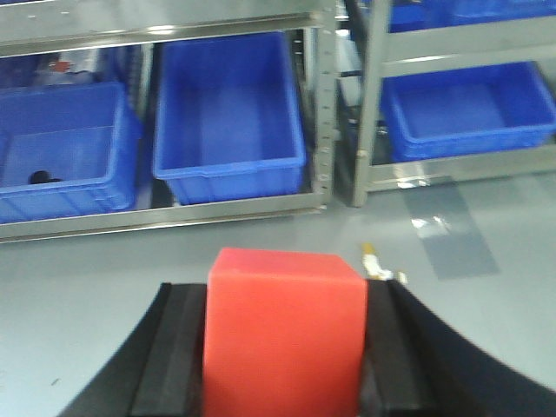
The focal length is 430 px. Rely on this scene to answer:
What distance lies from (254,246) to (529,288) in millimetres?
773

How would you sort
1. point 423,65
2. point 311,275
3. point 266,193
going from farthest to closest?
point 266,193, point 423,65, point 311,275

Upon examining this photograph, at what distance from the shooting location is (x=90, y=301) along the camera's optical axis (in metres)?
1.229

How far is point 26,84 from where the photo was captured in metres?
1.260

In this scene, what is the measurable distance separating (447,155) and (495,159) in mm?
150

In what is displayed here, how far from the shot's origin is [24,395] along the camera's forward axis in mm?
1102

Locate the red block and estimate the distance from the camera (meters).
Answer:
(281, 344), 0.096 meters

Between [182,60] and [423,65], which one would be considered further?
[182,60]

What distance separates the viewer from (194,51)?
4.268 ft

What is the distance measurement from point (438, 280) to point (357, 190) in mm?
336

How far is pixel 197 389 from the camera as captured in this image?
3.62 inches

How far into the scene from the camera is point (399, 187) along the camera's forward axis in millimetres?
1313

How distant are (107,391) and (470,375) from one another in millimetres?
62

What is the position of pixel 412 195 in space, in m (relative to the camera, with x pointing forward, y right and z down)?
(1.363, 0.426, 0.005)

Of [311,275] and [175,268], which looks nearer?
[311,275]

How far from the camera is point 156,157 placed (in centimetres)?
106.3

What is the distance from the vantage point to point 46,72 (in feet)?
4.140

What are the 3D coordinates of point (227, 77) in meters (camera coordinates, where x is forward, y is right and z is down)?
(1.384, -0.162, -0.375)
